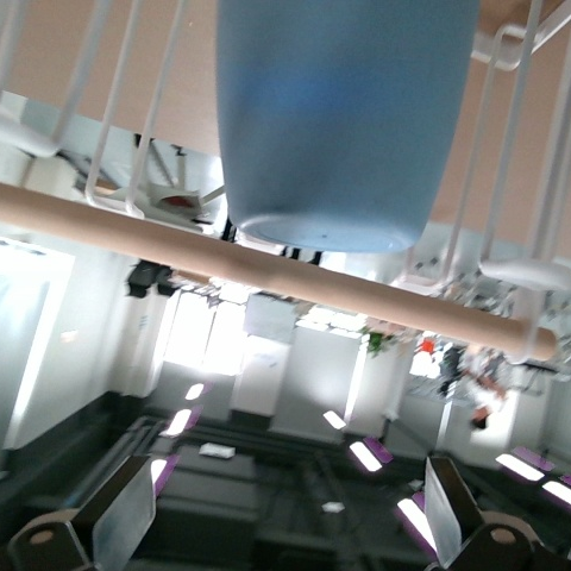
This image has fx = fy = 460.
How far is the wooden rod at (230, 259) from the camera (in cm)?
16.2
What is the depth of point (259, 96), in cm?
14.1
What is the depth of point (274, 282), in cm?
16.7
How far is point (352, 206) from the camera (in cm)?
13.7
